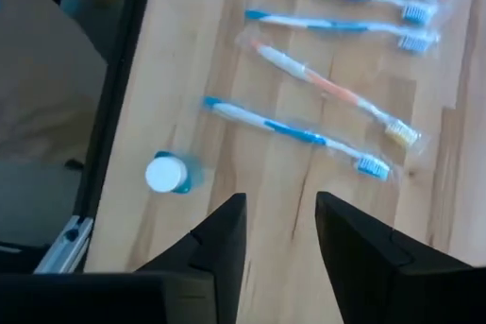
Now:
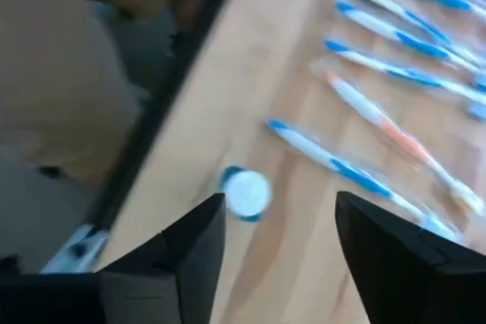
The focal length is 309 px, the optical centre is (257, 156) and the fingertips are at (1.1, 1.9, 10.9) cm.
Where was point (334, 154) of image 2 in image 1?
[269, 117]
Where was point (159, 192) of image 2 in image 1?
[126, 179]
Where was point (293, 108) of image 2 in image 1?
[227, 82]
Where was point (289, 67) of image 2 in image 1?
[217, 45]
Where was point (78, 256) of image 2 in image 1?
[73, 239]
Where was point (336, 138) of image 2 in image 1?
[271, 100]
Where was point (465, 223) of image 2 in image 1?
[402, 153]
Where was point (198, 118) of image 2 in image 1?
[145, 111]
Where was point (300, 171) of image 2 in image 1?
[242, 137]
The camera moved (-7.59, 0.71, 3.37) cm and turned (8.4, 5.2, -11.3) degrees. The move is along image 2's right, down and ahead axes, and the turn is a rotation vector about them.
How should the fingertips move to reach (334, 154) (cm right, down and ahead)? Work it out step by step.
Match in image 1: (269, 117)
Lens distortion: small
With the camera's turn undone = (269, 117) rotated by (-8.4, -5.2, 11.3) degrees = (244, 163)
Disparity in x = 244 - 334 = -90 px
Pixels from centre = 244 - 257 = -13 px
Depth = (focal length * move right - pixels from centre * move ahead) / disparity = (309 * (-7.59) - (-13) * 3.37) / (-90) = (-2345.31 - (-43.81)) / (-90) = -2301.5 / (-90) = 25.6 cm
Right of the camera = (x - centre x) * depth / focal length = (334 - 257) * 25.6 / 309 = 6.4 cm
Down from the camera = (y - centre y) * depth / focal length = (154 - 156) * 25.6 / 309 = -0.2 cm
From the fingertips = (right, down, depth) - fingertips = (6.4, -0.2, 25.6) - (1.1, 1.9, 10.9) = (5.3, -2.1, 14.7) cm
Between the fingers? no
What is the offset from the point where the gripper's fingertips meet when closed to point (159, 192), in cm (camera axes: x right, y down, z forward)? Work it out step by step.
Match in image 1: (126, 179)
Lens distortion: small
With the camera's turn undone = (126, 179) rotated by (-8.4, -5.2, 11.3) degrees = (82, 196)
Disparity in x = 82 - 159 = -77 px
Pixels from centre = 82 - 257 = -175 px
Depth = (focal length * move right - pixels from centre * move ahead) / disparity = (309 * (-7.59) - (-175) * 3.37) / (-77) = (-2345.31 - (-589.75)) / (-77) = -1755.56 / (-77) = 22.8 cm
Right of the camera = (x - centre x) * depth / focal length = (159 - 257) * 22.8 / 309 = -7.2 cm
Down from the camera = (y - centre y) * depth / focal length = (192 - 156) * 22.8 / 309 = 2.7 cm
From the fingertips = (right, down, depth) - fingertips = (-7.2, 2.7, 22.8) - (1.1, 1.9, 10.9) = (-8.3, 0.8, 11.9) cm
Between the fingers? no
